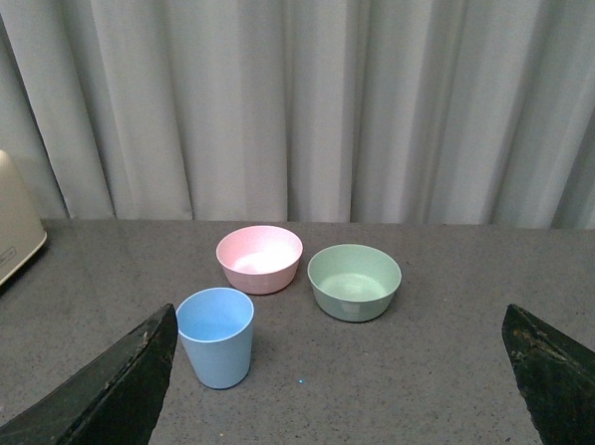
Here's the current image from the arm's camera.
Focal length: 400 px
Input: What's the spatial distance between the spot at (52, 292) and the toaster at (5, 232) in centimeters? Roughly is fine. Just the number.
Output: 11
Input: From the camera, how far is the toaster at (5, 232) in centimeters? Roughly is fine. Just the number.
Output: 56
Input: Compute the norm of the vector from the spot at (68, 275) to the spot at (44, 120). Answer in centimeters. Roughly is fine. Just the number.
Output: 24
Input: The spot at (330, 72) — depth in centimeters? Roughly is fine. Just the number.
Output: 59
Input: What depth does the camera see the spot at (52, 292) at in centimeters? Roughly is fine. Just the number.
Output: 56
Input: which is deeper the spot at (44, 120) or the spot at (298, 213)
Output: spot at (298, 213)
